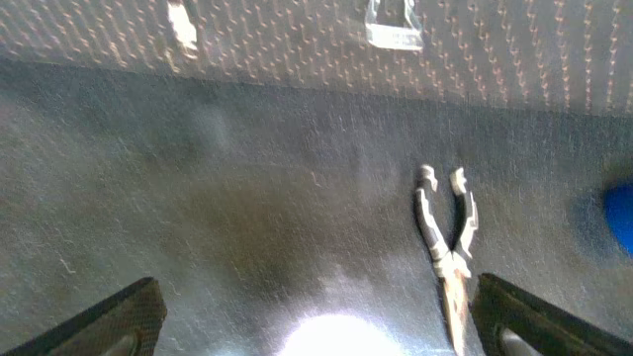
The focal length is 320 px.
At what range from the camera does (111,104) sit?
0.322 meters

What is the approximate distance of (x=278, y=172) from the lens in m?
0.319

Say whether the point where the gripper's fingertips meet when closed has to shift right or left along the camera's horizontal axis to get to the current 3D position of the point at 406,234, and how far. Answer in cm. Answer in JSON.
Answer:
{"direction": "right", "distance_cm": 9.4}

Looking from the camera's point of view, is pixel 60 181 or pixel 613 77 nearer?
pixel 60 181

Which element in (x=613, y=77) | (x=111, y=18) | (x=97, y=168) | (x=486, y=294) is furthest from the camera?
(x=613, y=77)

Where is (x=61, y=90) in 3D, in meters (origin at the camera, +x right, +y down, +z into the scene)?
(-0.251, -0.090, 0.321)

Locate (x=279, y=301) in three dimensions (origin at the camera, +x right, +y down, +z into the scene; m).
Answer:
(-0.027, 0.108, 0.282)

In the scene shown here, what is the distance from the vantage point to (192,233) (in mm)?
292

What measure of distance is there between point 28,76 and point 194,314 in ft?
0.960

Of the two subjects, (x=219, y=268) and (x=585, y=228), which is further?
(x=585, y=228)

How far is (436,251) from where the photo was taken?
30.3 centimetres

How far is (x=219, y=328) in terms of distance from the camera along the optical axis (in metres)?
0.270

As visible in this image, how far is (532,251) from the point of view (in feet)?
1.055

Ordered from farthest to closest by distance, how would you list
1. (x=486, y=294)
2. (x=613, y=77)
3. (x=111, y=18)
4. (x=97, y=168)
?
(x=613, y=77), (x=97, y=168), (x=111, y=18), (x=486, y=294)

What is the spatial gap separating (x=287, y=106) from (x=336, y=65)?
6.6cm

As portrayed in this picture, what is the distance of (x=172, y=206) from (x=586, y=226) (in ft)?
1.391

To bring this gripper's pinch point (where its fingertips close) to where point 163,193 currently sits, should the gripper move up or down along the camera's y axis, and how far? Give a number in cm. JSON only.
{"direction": "up", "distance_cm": 2.2}

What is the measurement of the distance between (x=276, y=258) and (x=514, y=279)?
23.2 centimetres

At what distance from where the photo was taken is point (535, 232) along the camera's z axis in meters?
0.329

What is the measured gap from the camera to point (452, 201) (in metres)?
0.329

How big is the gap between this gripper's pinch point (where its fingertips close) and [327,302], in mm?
204

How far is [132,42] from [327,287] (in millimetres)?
294

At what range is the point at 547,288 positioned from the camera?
312mm

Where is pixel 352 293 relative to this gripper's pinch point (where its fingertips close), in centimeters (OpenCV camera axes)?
(3.9, 6.8, 19.4)

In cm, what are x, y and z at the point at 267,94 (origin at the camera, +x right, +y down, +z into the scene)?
(-4.5, -9.1, 34.4)

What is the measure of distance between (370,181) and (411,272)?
96 mm

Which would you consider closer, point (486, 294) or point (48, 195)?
point (486, 294)
